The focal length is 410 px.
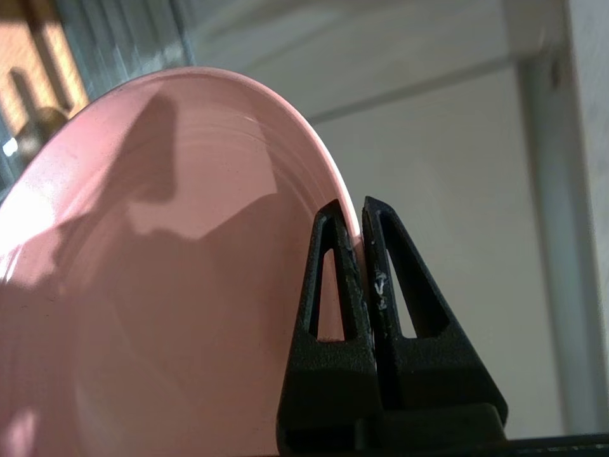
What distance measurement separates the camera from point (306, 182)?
0.499ft

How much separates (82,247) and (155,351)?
0.063 m

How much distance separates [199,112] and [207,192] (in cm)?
3.3

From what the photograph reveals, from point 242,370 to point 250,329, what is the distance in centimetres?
1.7

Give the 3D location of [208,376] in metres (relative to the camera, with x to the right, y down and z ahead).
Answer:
(-0.040, 0.062, 0.174)

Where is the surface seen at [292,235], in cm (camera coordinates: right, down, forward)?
(-0.4, 0.3, 15.9)

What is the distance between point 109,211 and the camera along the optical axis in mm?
202

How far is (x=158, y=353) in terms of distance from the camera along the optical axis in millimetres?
187

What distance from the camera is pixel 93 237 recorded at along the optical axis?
20.4 centimetres

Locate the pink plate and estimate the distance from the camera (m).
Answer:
(136,285), 0.196 m

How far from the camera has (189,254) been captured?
7.26 inches

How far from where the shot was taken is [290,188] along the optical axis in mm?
160

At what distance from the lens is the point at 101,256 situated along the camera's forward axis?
204 mm

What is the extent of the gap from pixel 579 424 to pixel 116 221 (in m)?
0.374

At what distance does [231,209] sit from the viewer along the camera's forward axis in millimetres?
175
